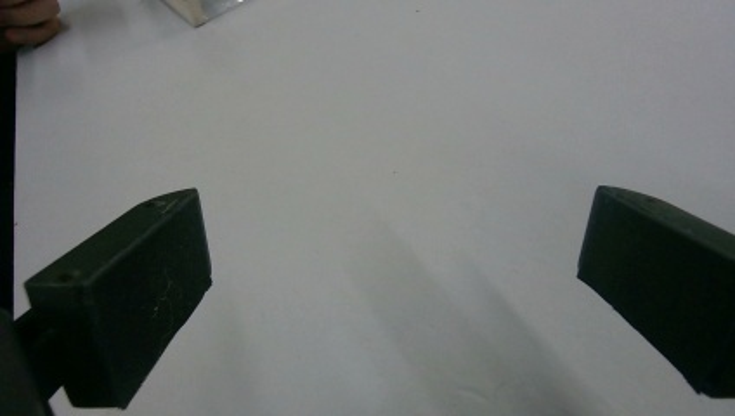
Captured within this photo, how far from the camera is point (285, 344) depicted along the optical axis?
14.0 cm

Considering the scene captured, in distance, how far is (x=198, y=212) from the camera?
85mm

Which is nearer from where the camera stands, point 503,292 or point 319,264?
point 503,292

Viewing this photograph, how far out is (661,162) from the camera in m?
0.152

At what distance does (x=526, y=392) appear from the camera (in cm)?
11.3

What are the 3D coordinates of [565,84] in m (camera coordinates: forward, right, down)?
(0.192, 0.102, -0.063)

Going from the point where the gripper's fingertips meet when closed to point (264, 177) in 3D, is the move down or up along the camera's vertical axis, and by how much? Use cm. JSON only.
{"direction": "up", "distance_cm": 2.2}

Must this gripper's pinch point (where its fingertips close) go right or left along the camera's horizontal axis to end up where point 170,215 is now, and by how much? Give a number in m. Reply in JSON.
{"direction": "left", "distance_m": 0.048}

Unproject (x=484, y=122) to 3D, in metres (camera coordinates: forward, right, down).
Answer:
(0.188, 0.059, -0.043)

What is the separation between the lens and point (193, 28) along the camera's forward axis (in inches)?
13.07

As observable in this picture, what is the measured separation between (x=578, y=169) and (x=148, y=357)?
0.164 meters

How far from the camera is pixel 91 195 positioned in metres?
0.221

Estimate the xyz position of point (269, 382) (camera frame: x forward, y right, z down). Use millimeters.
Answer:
(133, -35, 62)

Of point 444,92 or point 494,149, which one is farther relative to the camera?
point 444,92

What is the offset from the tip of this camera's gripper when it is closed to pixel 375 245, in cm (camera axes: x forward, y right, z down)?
(4.5, -0.5, 0.9)

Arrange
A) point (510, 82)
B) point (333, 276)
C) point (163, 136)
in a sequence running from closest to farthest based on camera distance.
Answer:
point (333, 276) < point (510, 82) < point (163, 136)

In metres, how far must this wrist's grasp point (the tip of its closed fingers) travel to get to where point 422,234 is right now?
0.046

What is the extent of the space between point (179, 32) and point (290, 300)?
30.1cm

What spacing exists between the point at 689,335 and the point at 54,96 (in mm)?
413

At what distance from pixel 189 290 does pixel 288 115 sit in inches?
6.46

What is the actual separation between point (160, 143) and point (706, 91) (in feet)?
0.961

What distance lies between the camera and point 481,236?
0.150 m

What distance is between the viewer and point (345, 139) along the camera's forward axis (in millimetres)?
202

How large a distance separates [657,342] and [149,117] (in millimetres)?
292

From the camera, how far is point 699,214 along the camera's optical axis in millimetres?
135

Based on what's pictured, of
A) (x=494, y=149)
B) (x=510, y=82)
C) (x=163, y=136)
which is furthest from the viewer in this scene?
(x=163, y=136)
